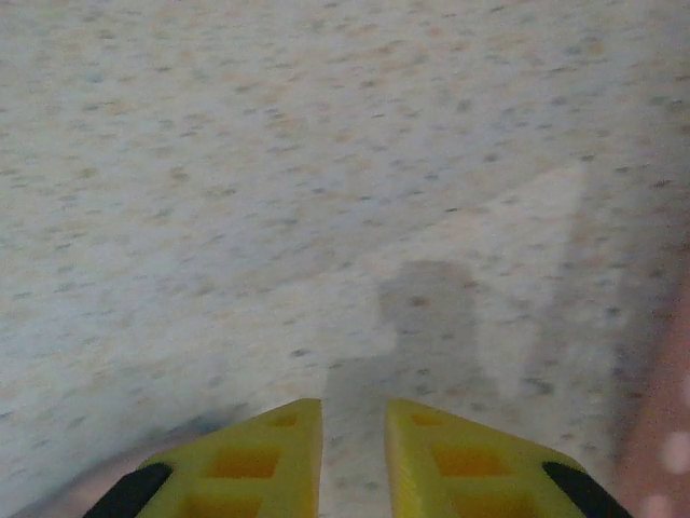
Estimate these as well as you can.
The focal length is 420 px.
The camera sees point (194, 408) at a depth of 13.4cm.
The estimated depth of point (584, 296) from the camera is 11.7cm.
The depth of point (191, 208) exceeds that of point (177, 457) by 7.5cm.
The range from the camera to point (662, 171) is 11.7cm.
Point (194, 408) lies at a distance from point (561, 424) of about 10.9cm.
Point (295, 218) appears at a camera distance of 13.4cm.
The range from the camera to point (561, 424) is 11.5cm.
